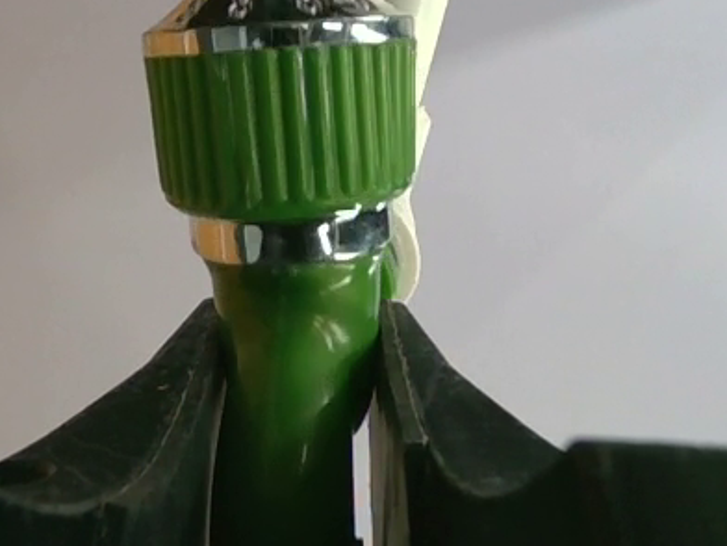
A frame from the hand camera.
[request] How much more remote from the camera is the point at (x=88, y=166) than the point at (x=408, y=30) in cm?
[reply] 56.7 cm.
[request] How much more remote from the camera is the point at (x=677, y=244) than the point at (x=173, y=379) in cm?
[reply] 67.3 cm.
[request] Camera-to-point at (x=266, y=346) range in cm?
[reply] 11.0 cm.
[request] Camera-to-point at (x=253, y=257) range in cm?
[reply] 10.5 cm.
[request] Can you estimate how far the point at (x=408, y=30) is from the point at (x=253, y=257) in cm?
[reply] 3.8 cm.
